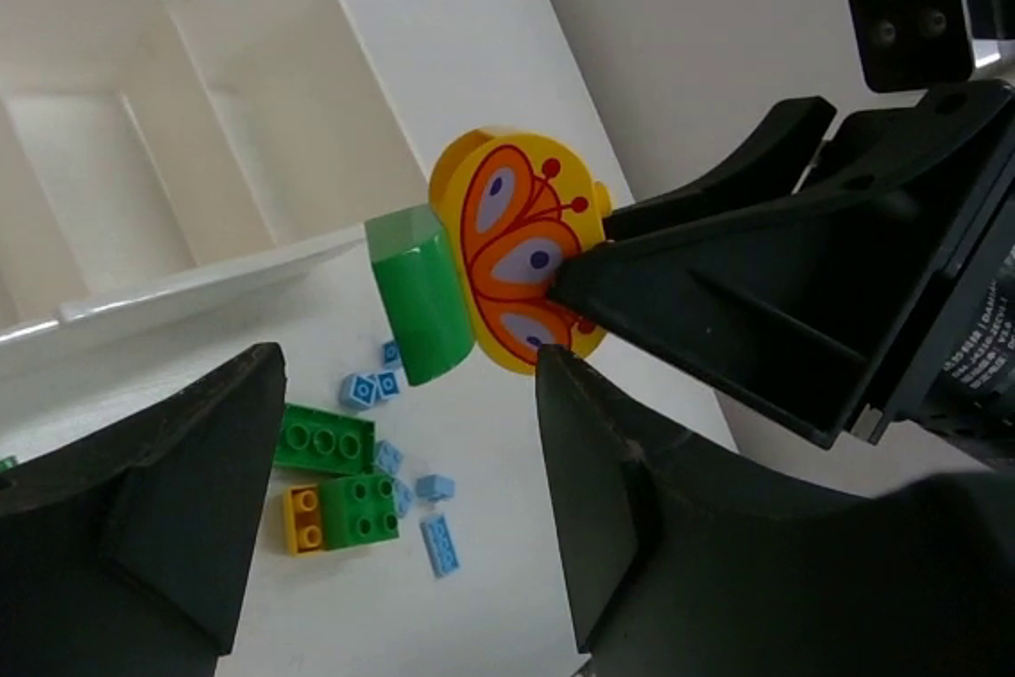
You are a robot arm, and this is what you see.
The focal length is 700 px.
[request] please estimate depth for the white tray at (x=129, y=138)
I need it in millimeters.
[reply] Approximately 354 mm.
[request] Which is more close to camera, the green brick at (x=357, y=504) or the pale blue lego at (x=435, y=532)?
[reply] The green brick.
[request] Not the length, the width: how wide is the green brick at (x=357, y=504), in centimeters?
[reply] Approximately 3.4 cm.
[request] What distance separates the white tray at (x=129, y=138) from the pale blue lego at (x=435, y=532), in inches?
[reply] Approximately 10.6 in.
